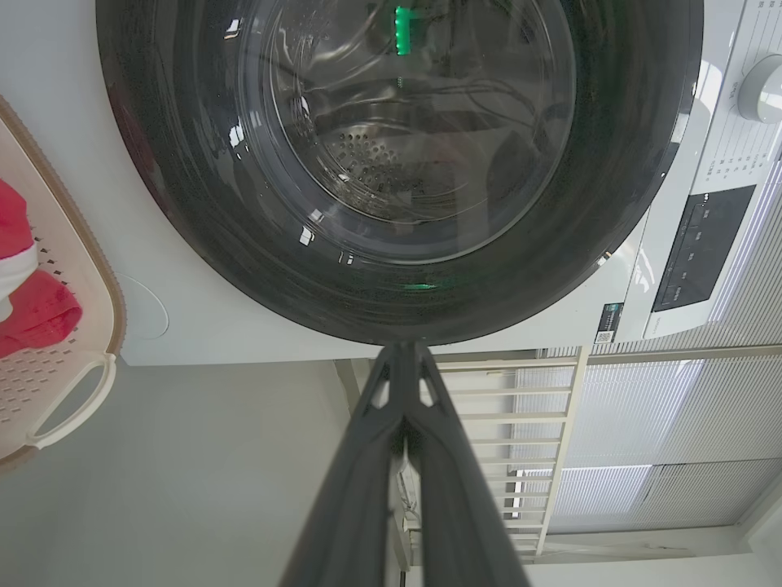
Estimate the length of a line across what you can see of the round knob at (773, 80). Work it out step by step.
Physical size ≈ 5.1 cm
Opposite edges: (764, 122), (780, 55)
Size in pixels = √((780 − 764)² + (122 − 55)²) = 69 px
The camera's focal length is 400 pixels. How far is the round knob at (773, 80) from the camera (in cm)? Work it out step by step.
Depth = focal length × physical size / size in pixels = 400 × 5.1 / 69 = 29.6 cm
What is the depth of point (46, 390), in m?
0.38
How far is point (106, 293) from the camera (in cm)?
39.8
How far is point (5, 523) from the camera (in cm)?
39.9
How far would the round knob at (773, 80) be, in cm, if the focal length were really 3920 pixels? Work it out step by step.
Depth = focal length × physical size / size in pixels = 3920 × 5.1 / 69 = 289.7 cm
